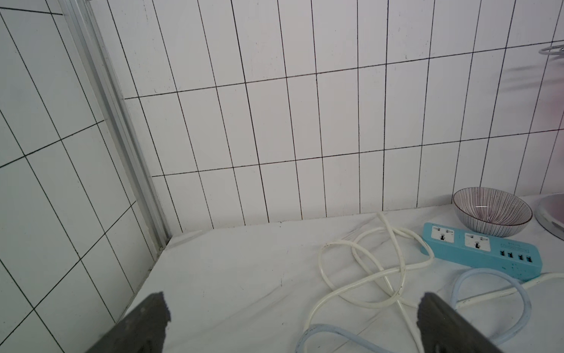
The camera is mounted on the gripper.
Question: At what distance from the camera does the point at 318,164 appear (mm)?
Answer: I'd say 528 millimetres.

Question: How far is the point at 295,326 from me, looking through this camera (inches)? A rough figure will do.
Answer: Depth: 14 inches.

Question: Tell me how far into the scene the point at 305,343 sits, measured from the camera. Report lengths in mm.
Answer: The point at 305,343 sits about 345 millimetres away.

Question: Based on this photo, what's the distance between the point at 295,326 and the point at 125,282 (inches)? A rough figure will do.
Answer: Somewhere around 13 inches.

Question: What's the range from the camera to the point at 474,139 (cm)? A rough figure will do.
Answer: Estimated at 50 centimetres.

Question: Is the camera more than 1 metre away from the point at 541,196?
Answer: no

